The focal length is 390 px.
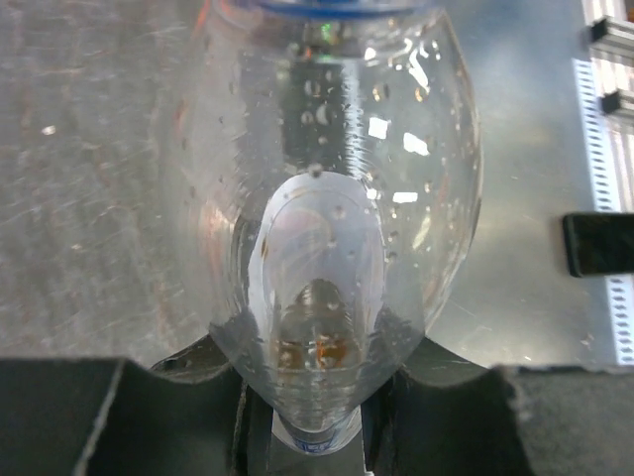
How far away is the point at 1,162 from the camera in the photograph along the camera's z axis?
0.297m

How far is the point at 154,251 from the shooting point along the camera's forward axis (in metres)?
0.324

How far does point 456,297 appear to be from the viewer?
1.358 feet

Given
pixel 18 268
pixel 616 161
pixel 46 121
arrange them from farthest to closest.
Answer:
pixel 616 161
pixel 46 121
pixel 18 268

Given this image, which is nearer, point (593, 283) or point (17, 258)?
point (17, 258)

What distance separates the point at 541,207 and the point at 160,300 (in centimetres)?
44.2

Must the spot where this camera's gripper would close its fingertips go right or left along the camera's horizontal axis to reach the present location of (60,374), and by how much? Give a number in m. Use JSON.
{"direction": "left", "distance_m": 0.020}

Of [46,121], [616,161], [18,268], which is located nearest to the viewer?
[18,268]

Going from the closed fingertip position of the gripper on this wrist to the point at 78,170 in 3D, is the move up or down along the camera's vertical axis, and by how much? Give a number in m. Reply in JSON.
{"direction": "up", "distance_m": 0.076}

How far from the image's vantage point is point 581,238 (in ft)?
1.560

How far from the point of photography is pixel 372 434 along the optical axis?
0.103 metres

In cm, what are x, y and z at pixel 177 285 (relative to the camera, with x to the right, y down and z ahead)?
(-12.2, 3.9, 32.6)

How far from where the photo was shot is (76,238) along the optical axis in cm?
30.6

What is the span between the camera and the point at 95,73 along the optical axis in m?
0.331

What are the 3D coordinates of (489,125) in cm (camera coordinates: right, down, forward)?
(20.3, -13.8, 47.0)

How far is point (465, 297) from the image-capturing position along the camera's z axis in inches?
16.43

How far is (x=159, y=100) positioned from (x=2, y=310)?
0.682ft

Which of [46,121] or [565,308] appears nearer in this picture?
[46,121]

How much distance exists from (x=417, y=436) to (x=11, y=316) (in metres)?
0.332

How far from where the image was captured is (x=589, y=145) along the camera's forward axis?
52.8cm

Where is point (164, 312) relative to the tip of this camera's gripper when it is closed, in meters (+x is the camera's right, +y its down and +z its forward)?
(-0.128, 0.041, 0.170)

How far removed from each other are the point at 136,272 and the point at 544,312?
1.435ft

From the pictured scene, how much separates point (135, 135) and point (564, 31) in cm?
58.9

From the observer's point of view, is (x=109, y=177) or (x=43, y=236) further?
(x=109, y=177)

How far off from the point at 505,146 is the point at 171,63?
385mm

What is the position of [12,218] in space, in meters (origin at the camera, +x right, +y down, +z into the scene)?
(-0.238, -0.016, 0.294)

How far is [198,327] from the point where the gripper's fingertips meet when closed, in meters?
0.212
